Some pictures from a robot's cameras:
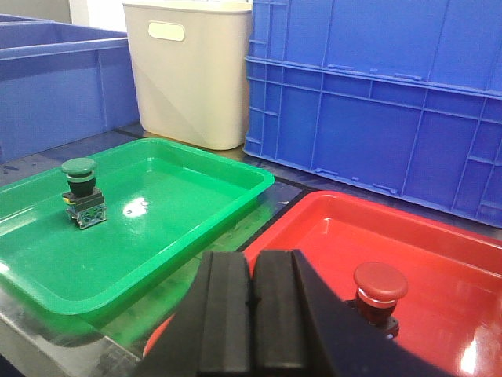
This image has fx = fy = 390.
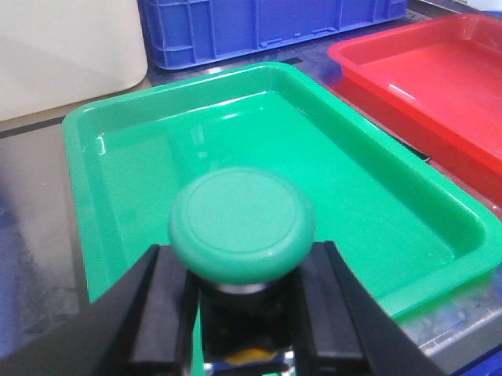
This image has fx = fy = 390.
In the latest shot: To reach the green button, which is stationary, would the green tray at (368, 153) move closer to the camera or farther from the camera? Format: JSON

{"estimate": "closer"}

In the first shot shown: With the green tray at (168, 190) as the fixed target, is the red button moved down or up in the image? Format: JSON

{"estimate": "up"}

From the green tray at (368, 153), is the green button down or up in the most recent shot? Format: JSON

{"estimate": "down"}

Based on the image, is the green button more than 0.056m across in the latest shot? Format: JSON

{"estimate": false}

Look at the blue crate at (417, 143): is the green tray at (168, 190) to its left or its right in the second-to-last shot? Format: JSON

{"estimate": "left"}

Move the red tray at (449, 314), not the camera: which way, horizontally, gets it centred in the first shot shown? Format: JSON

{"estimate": "left"}

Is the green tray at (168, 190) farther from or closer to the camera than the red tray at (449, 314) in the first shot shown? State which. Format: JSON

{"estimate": "farther"}

